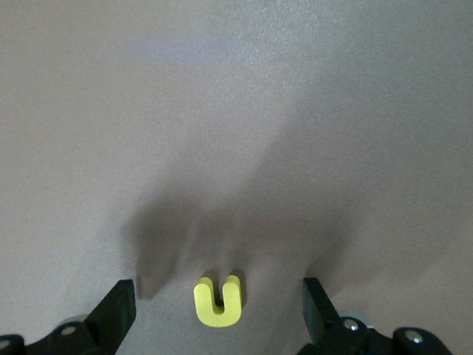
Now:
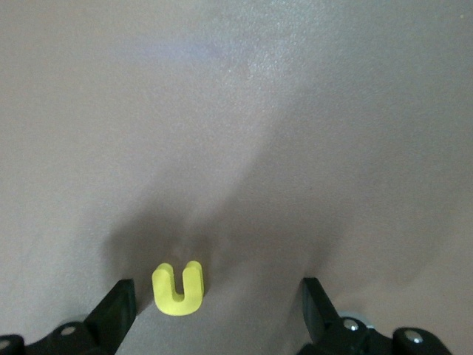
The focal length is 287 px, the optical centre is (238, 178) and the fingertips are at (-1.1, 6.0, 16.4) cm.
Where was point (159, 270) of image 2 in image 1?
[201, 284]
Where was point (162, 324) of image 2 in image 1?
[203, 334]
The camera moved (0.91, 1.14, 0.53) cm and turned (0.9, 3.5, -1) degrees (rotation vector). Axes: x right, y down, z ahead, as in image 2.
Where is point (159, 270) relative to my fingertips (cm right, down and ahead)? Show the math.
Match in image 1: (201, 284)
Lens distortion: small
Corrected for the turn = (201, 284) rotated by (-0.9, -3.5, 1) degrees = (181, 289)
Shift in x = 181 - 159 = 22 px
Pixels from centre = 181 - 238 = -57 px
Depth = (focal length * move right - pixels from centre * move ahead) / shift = (287 * 0.91 - (-57) * 0.53) / 22 = (261.17 - (-30.21)) / 22 = 291.38 / 22 = 13.2 cm
Right of the camera = (x - centre x) * depth / focal length = (159 - 238) * 13.2 / 287 = -3.6 cm
Down from the camera = (y - centre y) * depth / focal length = (270 - 178) * 13.2 / 287 = 4.2 cm
From the fingertips = (right, down, depth) - fingertips = (-3.6, 4.2, 13.2) - (-1.1, 6.0, 16.4) = (-2.5, -1.8, -3.2) cm
Would the fingertips close on that exact spot? no
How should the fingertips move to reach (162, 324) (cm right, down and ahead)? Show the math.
Match in image 1: (203, 334)
Lens distortion: small
Corrected for the turn = (203, 334) rotated by (-0.9, -3.5, 1) degrees = (182, 341)
Shift in x = 182 - 162 = 20 px
Pixels from centre = 182 - 238 = -56 px
Depth = (focal length * move right - pixels from centre * move ahead) / shift = (287 * 0.91 - (-56) * 0.53) / 20 = (261.17 - (-29.68)) / 20 = 290.85 / 20 = 14.5 cm
Right of the camera = (x - centre x) * depth / focal length = (162 - 238) * 14.5 / 287 = -3.8 cm
Down from the camera = (y - centre y) * depth / focal length = (324 - 178) * 14.5 / 287 = 7.4 cm
From the fingertips = (right, down, depth) - fingertips = (-3.8, 7.4, 14.5) - (-1.1, 6.0, 16.4) = (-2.7, 1.4, -1.9) cm
Would the fingertips close on that exact spot? maybe
